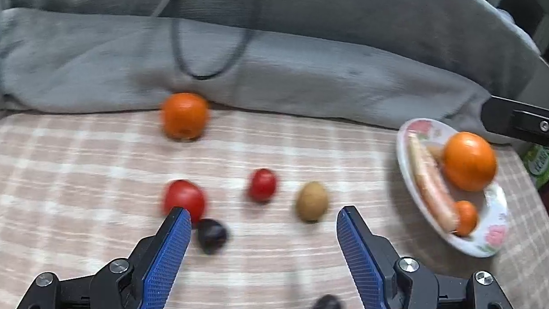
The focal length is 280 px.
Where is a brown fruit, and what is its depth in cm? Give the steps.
Pixel: (312, 201)
Edge pixels: (307, 223), (318, 181)
Size in the image = √((318 - 307)² + (223 - 181)²) = 43 px
True size ≈ 3.3 cm
Distance = focal length × true size / size in the image = 280 × 3.3 / 43 = 21.5 cm
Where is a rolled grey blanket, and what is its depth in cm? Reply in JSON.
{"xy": [254, 79], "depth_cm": 25.2}
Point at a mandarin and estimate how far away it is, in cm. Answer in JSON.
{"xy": [185, 115], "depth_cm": 21.6}
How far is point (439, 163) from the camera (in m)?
0.265
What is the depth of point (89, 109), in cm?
22.2
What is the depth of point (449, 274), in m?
0.196
